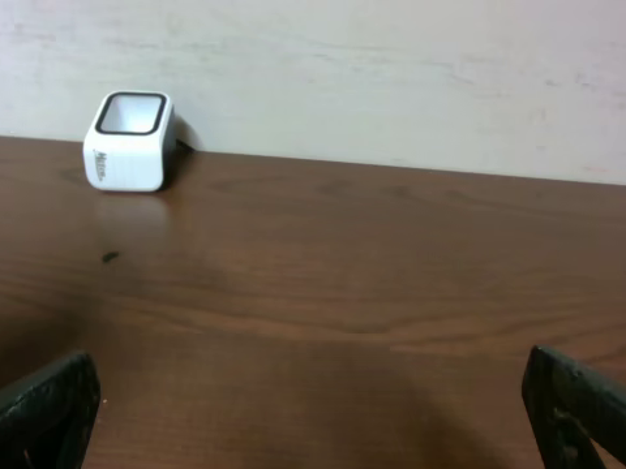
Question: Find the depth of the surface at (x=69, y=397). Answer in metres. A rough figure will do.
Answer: 0.09 metres

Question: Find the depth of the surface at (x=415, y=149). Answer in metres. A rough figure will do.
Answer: 0.59 metres

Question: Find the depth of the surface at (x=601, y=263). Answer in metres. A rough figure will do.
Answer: 0.44 metres

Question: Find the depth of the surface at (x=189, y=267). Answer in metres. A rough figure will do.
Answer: 0.38 metres

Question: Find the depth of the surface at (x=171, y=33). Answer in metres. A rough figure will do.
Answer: 0.53 metres

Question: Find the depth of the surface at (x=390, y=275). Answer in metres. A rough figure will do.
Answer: 0.39 metres

